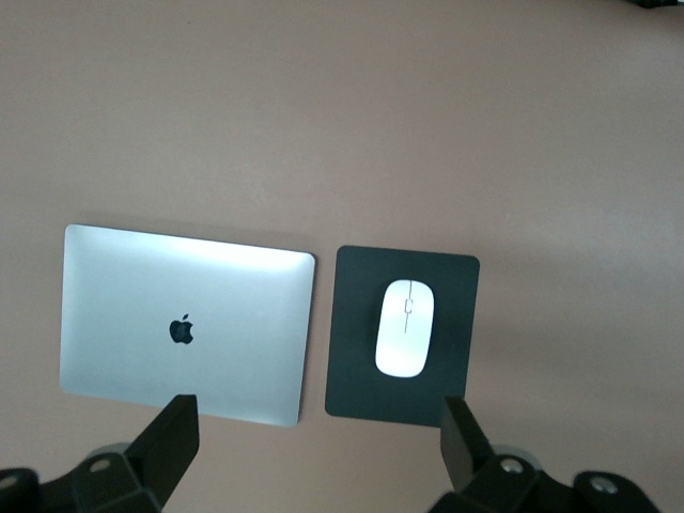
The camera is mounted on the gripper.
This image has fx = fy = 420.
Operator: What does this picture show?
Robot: A closed silver laptop lies beside a white mouse on a dark mouse pad, on a plain beige surface, with black gripper fingers at the bottom edge.
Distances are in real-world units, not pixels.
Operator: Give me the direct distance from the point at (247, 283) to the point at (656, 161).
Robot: 47.8 cm
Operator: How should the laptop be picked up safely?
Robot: Grip it firmly by its edges and keep it level, without pressing hard on the lid.
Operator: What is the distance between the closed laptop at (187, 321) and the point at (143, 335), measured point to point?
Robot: 5.9 cm
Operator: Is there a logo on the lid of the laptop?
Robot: Yes, there is a dark apple-shaped logo on the lid.
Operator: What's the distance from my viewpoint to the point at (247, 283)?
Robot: 48.4 cm
